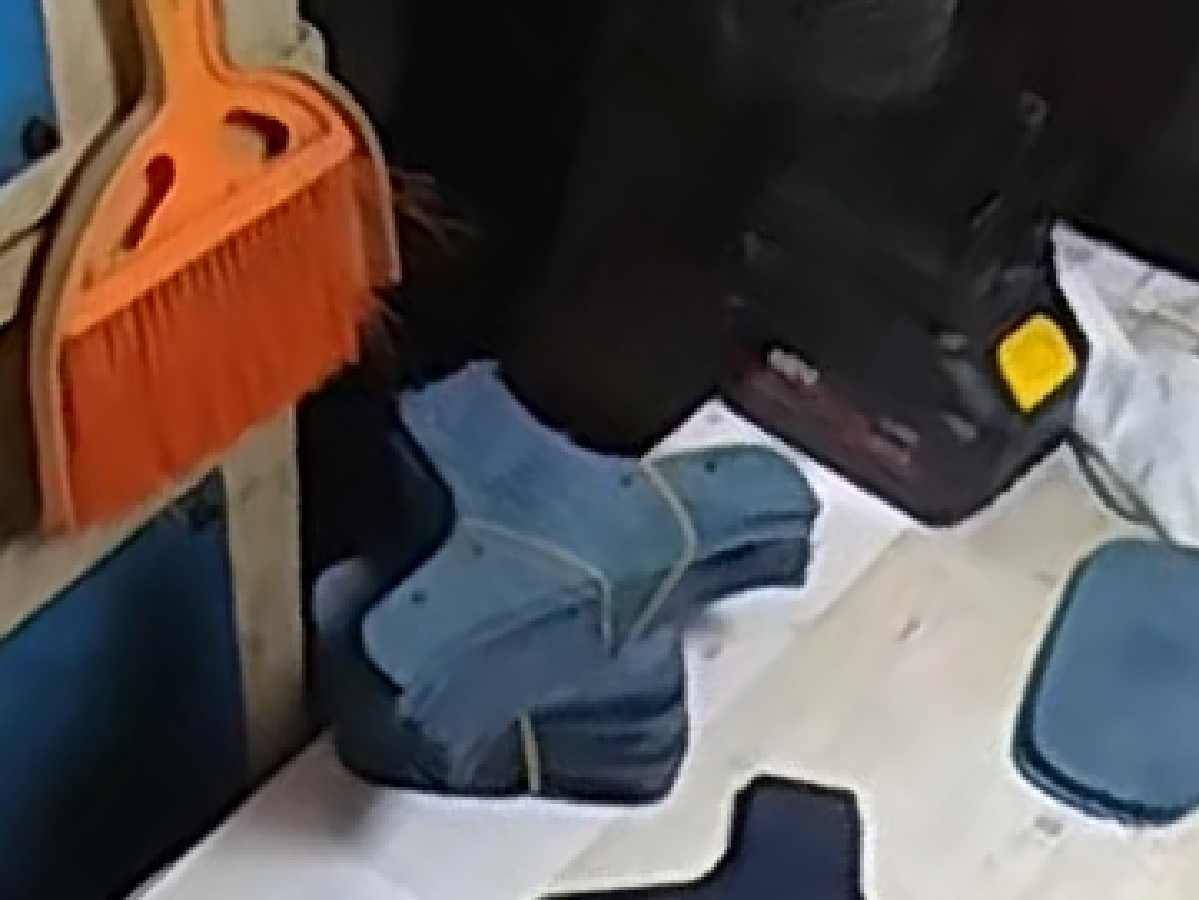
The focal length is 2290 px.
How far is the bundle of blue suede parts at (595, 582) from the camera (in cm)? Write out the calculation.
Opposite edges: (313, 585), (803, 582)
Physical span ~ 14.5 cm
Span in pixels = sqrt((803 - 313)**2 + (585 - 582)**2) = 490 px
Distance = focal length * physical span / span in pixels = 2290 * 14.5 / 490 = 67.8 cm
